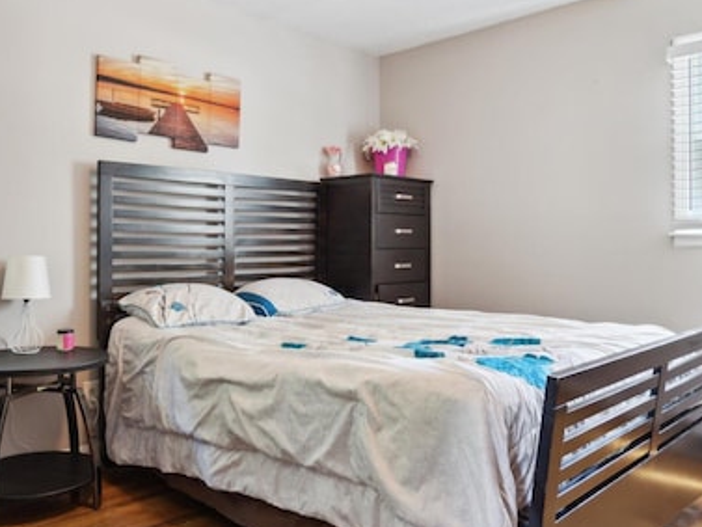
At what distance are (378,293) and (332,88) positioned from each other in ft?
4.87

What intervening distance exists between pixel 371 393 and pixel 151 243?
185cm

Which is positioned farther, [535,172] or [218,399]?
[535,172]

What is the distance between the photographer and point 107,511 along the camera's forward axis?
250cm

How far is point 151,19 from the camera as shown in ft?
11.0

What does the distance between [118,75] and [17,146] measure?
2.19 ft

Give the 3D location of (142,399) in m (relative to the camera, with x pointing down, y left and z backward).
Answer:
(0.58, 0.89, -2.63)

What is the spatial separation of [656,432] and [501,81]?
2624mm

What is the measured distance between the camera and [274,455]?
6.81 ft

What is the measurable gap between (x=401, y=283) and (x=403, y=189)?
2.03 ft

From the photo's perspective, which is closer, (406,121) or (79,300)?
(79,300)

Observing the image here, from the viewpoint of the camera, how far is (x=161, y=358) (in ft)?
8.43

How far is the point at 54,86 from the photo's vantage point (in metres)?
2.93

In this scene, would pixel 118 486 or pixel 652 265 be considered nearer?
pixel 118 486

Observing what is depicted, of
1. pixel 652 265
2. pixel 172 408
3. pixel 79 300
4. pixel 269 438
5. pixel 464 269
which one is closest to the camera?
pixel 269 438

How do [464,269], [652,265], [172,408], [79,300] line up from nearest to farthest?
[172,408] < [79,300] < [652,265] < [464,269]

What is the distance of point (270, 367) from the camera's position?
2.14m

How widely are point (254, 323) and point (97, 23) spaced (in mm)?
1698

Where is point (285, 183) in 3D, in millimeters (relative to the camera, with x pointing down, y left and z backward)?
(-495, 416, -3969)

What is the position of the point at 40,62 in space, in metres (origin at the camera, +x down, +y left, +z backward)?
(-0.94, 1.46, -2.87)

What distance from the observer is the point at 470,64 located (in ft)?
14.3

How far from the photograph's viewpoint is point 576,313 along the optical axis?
3.88 m

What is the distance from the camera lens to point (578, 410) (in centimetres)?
164
